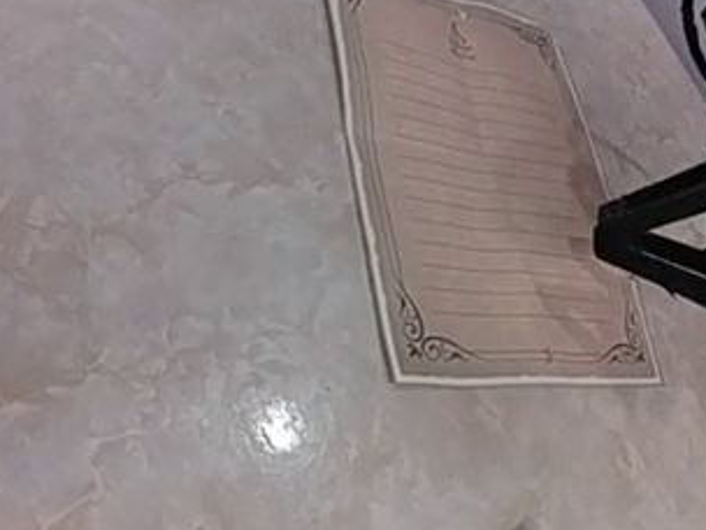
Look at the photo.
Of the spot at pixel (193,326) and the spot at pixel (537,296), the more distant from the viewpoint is the spot at pixel (537,296).
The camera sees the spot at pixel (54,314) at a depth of 28 centimetres.
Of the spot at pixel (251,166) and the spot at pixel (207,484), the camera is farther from the spot at pixel (251,166).
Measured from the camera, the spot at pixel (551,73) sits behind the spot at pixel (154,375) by 23 centimetres.
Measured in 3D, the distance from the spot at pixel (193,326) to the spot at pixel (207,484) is 6 centimetres.
